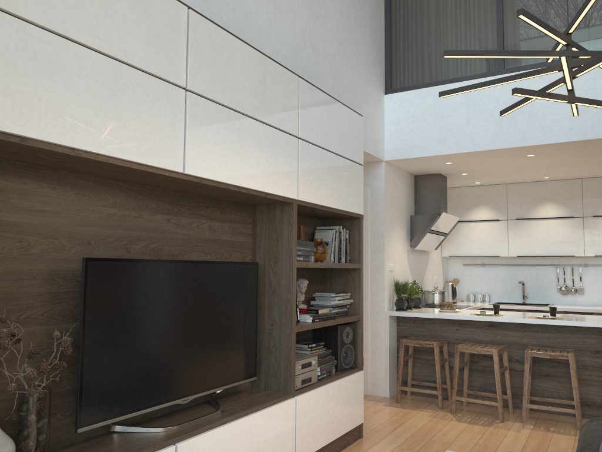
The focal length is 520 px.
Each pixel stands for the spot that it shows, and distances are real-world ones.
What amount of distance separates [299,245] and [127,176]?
1.32m

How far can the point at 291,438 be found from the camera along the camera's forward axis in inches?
120

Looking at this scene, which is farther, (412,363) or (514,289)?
(514,289)

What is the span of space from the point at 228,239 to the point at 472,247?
4.67 metres

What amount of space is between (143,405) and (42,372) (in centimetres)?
57

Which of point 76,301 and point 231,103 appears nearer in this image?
point 76,301

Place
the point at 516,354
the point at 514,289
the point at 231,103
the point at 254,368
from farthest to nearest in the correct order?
the point at 514,289, the point at 516,354, the point at 254,368, the point at 231,103

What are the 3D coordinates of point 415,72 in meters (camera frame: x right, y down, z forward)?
(1.18, -1.59, 5.38)

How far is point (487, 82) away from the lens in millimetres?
2466

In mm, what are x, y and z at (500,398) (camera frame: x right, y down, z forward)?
(1683, 1454, 4409)

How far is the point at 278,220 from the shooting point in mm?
3253

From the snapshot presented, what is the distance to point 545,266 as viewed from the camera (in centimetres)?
675

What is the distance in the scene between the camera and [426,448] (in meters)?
3.72

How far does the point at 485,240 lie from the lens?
6.85 m

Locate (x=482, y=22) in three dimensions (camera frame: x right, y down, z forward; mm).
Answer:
(1766, -1972, 5061)

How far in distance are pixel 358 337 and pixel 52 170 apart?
259cm

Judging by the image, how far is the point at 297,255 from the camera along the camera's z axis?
3.31 metres

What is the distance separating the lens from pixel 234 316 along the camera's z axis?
2945mm

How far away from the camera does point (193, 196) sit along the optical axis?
114 inches

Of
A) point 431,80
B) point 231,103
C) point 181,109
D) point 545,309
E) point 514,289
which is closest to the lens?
point 181,109

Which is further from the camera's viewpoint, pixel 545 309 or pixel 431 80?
pixel 545 309

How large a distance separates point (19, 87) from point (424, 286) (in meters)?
5.45

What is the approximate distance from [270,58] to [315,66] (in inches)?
48.8
